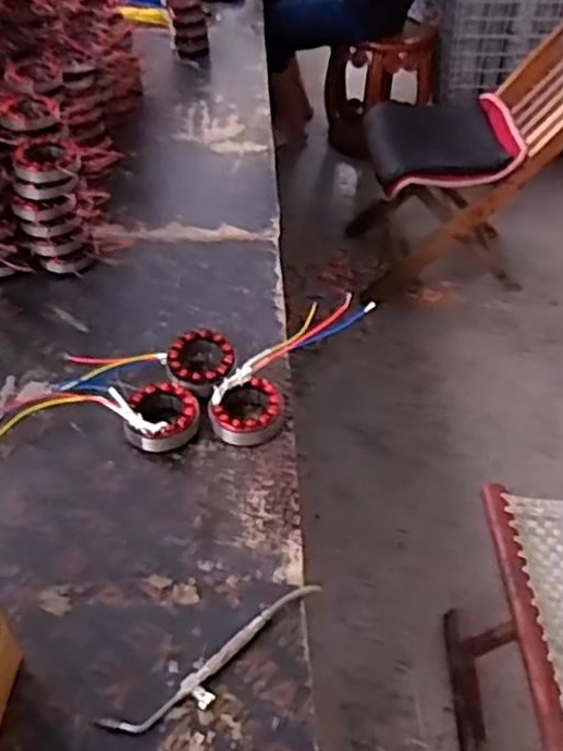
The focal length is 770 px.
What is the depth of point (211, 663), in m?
0.703
